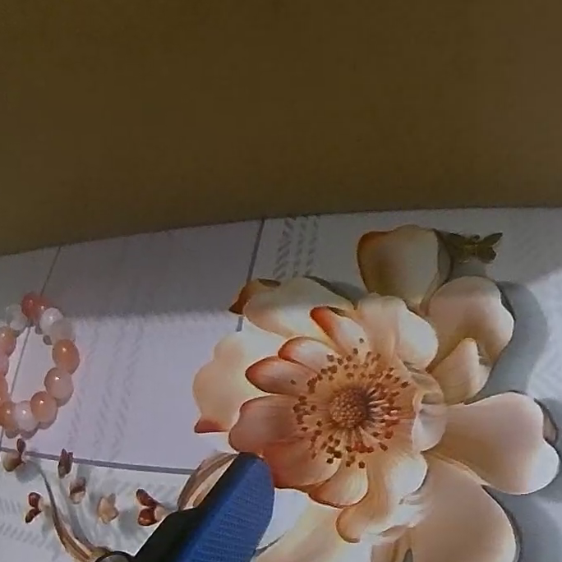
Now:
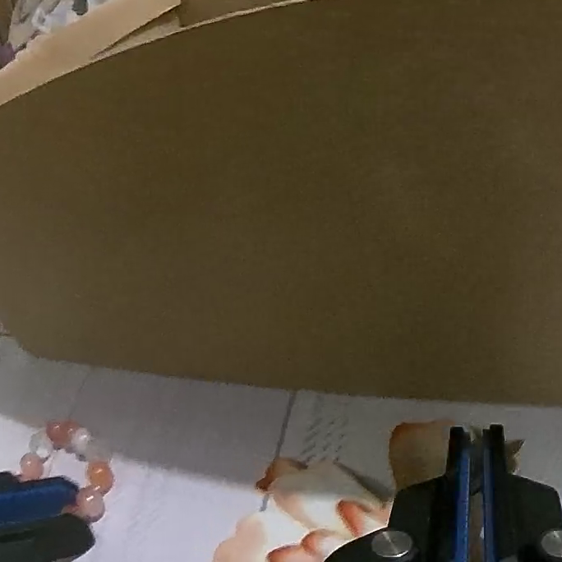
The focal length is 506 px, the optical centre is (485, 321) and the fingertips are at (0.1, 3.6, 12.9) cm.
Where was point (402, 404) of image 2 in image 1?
[365, 217]
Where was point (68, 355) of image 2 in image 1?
[34, 243]
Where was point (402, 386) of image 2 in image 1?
[365, 197]
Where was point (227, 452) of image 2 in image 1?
[200, 286]
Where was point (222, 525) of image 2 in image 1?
[199, 354]
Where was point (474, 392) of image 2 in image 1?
[431, 200]
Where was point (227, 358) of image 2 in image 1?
[192, 197]
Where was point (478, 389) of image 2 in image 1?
[434, 197]
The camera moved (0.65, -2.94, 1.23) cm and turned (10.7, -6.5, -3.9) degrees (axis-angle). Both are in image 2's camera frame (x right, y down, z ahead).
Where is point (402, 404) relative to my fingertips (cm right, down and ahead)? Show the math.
Same point in image 1: (365, 217)
Lens distortion: small
Without the rotation = (365, 217) rotated by (-10.7, 6.5, 3.9) degrees = (430, 308)
Disparity in y = 308 - 404 = -96 px
Pixels from centre = 308 - 321 = -13 px
Depth = (focal length × move down - pixels from centre × move ahead) / disparity = (506 × (-2.94) - (-13) × 1.23) / (-96) = (-1487.64 - (-15.99)) / (-96) = -1471.65 / (-96) = 15.3 cm
Right of the camera = (x - centre x) × depth / focal length = (402 - 485) × 15.3 / 506 = -2.5 cm
Down from the camera = (y - centre y) × depth / focal length = (404 - 321) × 15.3 / 506 = 2.5 cm
From the fingertips = (right, down, depth) - fingertips = (-2.5, 2.5, 15.3) - (0.1, 3.6, 12.9) = (-2.6, -1.1, 2.4) cm
Is that point where the fingertips would close? no
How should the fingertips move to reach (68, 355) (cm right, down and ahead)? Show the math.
Same point in image 1: (34, 243)
Lens distortion: too large to triangulate
Depth by eye ≈ 15.6 cm
Right of the camera ≈ -17.3 cm
Down from the camera ≈ 1.4 cm
From the fingertips = (right, down, depth) - fingertips = (-17.3, 1.4, 15.6) - (0.1, 3.6, 12.9) = (-17.4, -2.2, 2.7) cm
Is that point where the fingertips would close? no
